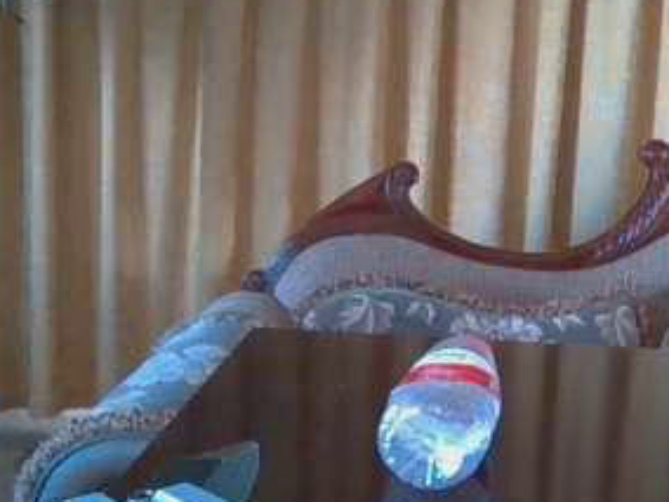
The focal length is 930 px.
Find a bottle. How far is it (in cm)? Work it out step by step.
Pixel: (436, 432)
Edges: (397, 387), (494, 436)
Span in the image = √((494 - 397)² + (436 - 387)²) = 109 px
Actual span ≈ 6.7 cm
Distance from the camera = focal length · actual span / span in the image = 930 · 6.7 / 109 = 57.2 cm
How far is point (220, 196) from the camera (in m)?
2.646
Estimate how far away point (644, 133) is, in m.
2.596
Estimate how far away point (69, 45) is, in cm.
256.7
